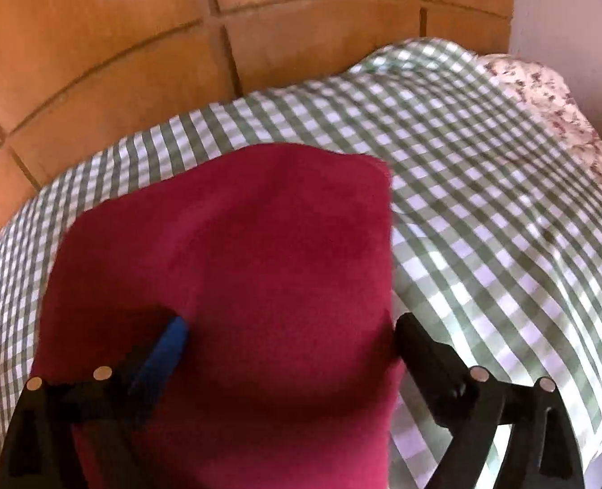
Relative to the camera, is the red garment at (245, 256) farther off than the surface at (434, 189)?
no
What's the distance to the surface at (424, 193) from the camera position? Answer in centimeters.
approximately 23.5cm
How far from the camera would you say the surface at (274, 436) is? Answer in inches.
approximately 3.2in
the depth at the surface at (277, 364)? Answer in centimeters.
approximately 9.6cm
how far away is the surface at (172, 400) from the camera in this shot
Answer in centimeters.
approximately 8.7cm
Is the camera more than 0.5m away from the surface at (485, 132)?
no
